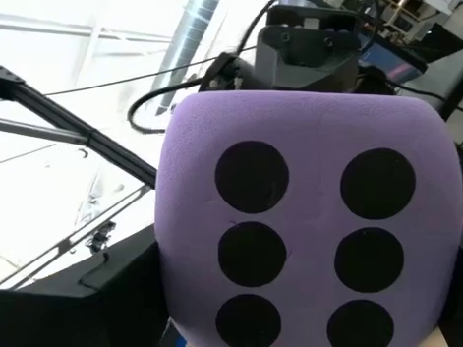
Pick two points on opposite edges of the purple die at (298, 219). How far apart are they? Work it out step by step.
True span ~ 7.4 cm
Opposite edges: (156, 219), (462, 219)
Span in pixels = 462 - 156 = 306 px
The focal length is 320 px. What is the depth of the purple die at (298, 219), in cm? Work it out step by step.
Depth = focal length * true span / span in pixels = 320 * 7.4 / 306 = 7.7 cm
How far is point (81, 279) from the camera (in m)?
0.062
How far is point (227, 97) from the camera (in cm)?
7.7
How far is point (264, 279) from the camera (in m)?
0.078
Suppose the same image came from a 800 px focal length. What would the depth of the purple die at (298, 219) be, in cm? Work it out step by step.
Depth = focal length * true span / span in pixels = 800 * 7.4 / 306 = 19.3 cm
